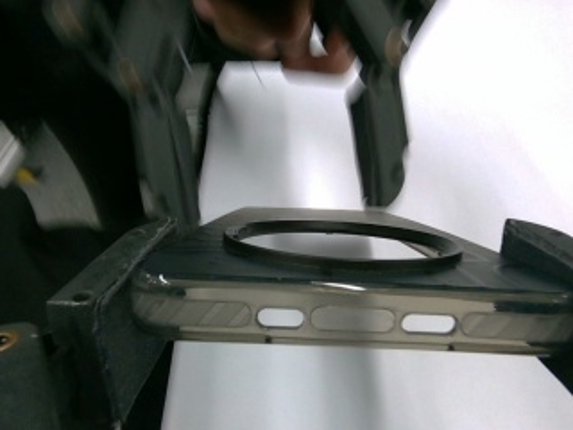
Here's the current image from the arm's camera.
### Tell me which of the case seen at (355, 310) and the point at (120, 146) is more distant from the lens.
The point at (120, 146)

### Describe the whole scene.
A dark gripper holds an object over a bright white surface, seen from close up. Behind it, a second set of dark jaws or arms reaches in, with part of a hand blurred at the top. The left side of the background is mostly dark and cluttered.

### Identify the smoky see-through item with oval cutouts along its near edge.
It is a translucent phone case with a dark ring on it.

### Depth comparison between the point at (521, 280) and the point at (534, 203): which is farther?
The point at (534, 203)

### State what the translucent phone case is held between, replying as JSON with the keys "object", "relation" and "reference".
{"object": "translucent phone case", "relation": "between", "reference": "gripper fingers"}

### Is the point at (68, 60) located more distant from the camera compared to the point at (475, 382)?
Yep

